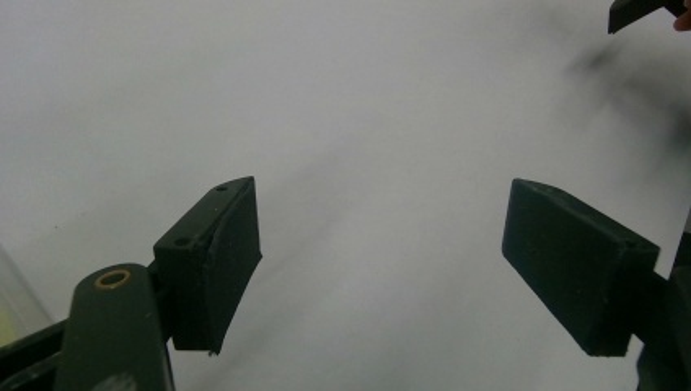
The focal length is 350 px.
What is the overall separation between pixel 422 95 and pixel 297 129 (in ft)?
0.293

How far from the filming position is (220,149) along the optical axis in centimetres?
17.1

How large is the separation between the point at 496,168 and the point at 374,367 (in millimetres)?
140

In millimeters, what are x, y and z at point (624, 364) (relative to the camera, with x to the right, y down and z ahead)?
(154, 93, 192)

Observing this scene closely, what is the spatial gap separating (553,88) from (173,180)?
0.904ft

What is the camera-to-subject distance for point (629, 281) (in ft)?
0.226

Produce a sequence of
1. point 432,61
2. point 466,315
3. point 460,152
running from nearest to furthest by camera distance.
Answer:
point 466,315, point 460,152, point 432,61

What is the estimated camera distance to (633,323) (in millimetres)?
71

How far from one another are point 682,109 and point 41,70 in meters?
0.469

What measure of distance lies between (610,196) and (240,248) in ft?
0.857

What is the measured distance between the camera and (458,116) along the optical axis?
0.750ft

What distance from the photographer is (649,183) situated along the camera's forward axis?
0.857 ft

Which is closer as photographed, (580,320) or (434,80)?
(580,320)

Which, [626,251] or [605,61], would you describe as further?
[605,61]

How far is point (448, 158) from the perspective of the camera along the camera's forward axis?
0.211 m

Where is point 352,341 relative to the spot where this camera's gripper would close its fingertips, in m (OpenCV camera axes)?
(-0.007, 0.058, 0.042)

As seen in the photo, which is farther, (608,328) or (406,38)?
(406,38)

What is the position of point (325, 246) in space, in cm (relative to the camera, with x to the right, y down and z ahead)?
(-0.9, 2.5, 16.7)

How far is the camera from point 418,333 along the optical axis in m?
0.164

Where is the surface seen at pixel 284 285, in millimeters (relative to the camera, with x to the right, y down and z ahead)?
(-26, 40, 155)

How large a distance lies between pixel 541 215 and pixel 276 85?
152mm

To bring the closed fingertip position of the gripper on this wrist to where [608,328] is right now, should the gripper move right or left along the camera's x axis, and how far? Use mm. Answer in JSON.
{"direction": "right", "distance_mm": 44}

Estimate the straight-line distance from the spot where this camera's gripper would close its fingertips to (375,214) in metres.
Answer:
0.070

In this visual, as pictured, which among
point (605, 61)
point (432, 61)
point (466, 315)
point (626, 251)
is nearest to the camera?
point (626, 251)

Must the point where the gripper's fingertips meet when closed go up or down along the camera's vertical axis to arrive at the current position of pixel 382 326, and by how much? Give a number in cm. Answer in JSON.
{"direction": "down", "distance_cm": 5.3}

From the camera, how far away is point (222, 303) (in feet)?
0.251

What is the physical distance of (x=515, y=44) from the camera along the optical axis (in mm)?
281
